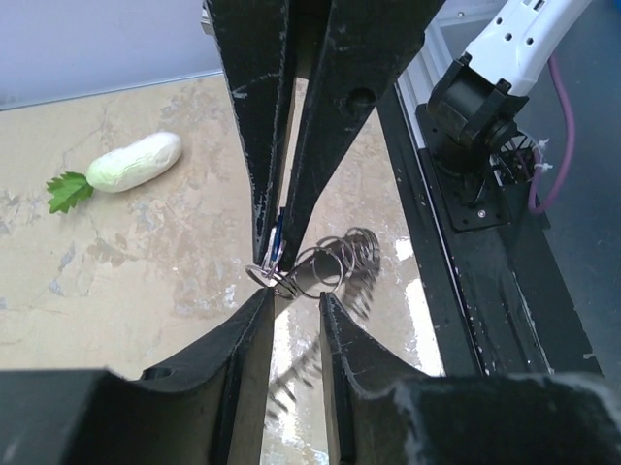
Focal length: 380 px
camera to the point at 327,224 distance pls
Roughly is fine. Reply in plain English.
Roughly 480 millimeters from the viewpoint.
Pick the nearer of the point at 422,56 and the point at 358,42. Reply in plain English.
The point at 358,42 is closer to the camera.
Estimate the camera's range to the point at 83,365. Roughly is fine. Reply in plain English.
It's roughly 430 millimeters from the lens.
Quick one: depth of the point at 366,139? Roughly is fine. Reply in plain English.
Roughly 530 millimeters.
What is the distance between the camera and the point at 254,174? Roughly is fine. Reply in plain English.
Roughly 121 millimeters.
In this picture, how far from the camera is the point at 57,242? Roughly is fine. Reply in plain English.
Its depth is about 501 millimeters.
